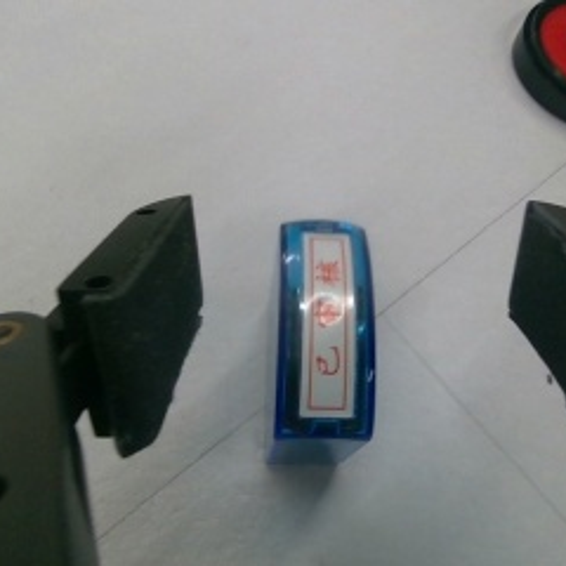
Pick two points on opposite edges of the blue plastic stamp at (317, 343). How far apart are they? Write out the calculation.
Real size ≈ 1.9 cm
Edges: (274, 343), (373, 343)
Size in pixels = 373 - 274 = 99 px
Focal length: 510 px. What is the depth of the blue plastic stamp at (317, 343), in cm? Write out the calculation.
Distance from the camera = focal length × real size / size in pixels = 510 × 1.9 / 99 = 9.8 cm
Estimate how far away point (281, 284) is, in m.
0.103
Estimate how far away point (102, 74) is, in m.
0.188
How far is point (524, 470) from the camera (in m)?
0.150
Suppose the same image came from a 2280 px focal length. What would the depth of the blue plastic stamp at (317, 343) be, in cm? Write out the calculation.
Distance from the camera = focal length × real size / size in pixels = 2280 × 1.9 / 99 = 43.8 cm
